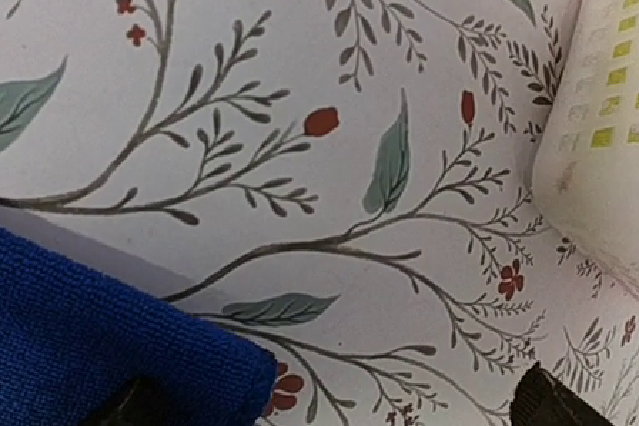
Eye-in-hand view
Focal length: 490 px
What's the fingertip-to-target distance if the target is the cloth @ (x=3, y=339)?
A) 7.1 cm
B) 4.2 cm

A

